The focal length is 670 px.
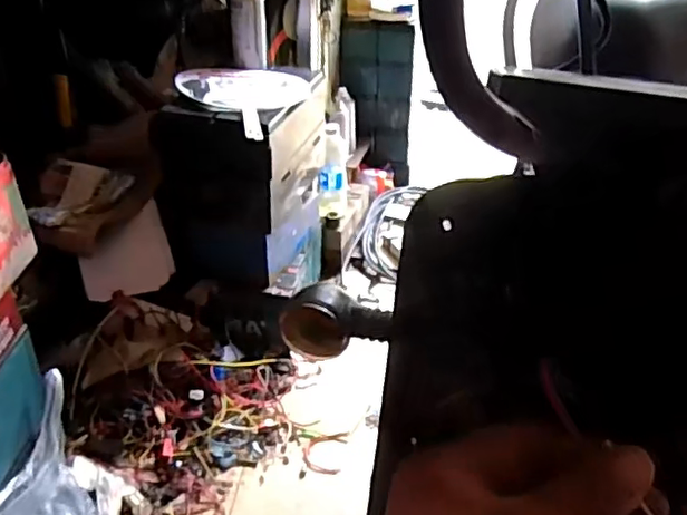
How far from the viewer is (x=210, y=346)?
1.264 m

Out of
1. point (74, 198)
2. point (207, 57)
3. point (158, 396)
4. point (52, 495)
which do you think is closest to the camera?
point (52, 495)

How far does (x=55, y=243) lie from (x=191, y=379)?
13.02 inches

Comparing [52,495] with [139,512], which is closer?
[52,495]

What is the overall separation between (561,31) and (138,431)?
0.881m

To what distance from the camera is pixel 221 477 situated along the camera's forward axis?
1120mm

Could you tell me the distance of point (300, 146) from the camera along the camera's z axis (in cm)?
129.6

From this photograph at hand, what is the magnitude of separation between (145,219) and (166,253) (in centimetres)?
7.5

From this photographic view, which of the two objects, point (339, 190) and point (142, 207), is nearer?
point (142, 207)

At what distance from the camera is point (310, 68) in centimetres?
146.8

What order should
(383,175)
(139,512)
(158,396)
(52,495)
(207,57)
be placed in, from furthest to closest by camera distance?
(383,175) > (207,57) > (158,396) > (139,512) > (52,495)

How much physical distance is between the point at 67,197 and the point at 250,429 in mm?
586

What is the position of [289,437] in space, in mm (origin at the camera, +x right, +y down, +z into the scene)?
(-95, 317, 1192)

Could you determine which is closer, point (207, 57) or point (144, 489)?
point (144, 489)

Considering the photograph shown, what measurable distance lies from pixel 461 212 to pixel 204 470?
92.2 centimetres

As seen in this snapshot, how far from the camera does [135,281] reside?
1.253 meters

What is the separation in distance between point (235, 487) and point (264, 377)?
0.222m

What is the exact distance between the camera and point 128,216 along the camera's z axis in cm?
124.6

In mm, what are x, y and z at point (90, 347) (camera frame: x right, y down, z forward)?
(-437, 155, 1175)

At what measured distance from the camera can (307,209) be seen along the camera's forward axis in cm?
138.6

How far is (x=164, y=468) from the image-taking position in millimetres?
1108

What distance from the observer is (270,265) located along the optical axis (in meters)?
1.278

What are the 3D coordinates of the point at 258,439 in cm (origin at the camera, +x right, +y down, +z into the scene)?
(-14.9, 31.8, 118.3)
